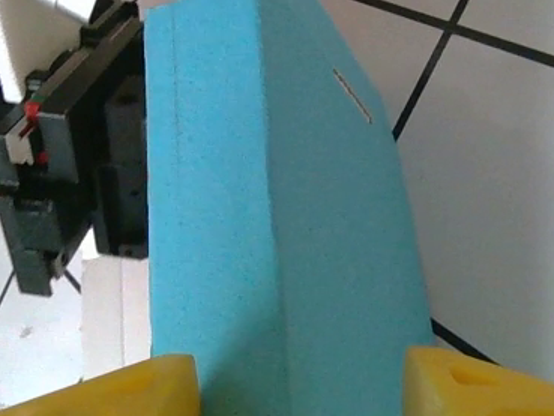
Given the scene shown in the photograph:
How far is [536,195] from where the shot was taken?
0.642ft

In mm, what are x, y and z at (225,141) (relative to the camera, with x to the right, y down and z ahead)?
(-9, -12, 105)

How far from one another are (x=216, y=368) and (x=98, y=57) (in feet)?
0.400

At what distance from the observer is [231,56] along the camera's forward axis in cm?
11.0

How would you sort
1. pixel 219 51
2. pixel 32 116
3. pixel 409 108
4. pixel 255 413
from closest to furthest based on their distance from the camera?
1. pixel 255 413
2. pixel 219 51
3. pixel 32 116
4. pixel 409 108

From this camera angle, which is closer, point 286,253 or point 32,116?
point 286,253

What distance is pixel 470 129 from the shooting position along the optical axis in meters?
0.212

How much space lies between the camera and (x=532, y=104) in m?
0.200

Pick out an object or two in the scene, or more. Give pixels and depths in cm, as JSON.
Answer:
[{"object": "box", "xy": [269, 203], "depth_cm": 10.0}]

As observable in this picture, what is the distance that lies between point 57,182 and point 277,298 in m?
0.099

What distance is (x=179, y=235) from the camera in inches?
4.04

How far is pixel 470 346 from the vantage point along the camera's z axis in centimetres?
20.3

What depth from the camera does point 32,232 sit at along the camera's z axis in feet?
0.566

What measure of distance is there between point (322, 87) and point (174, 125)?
47 millimetres

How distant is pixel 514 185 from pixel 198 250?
0.452 ft

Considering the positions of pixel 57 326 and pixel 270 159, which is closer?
pixel 270 159

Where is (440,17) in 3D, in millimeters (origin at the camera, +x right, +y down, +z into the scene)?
(64, -74, 225)

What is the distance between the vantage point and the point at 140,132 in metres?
0.169
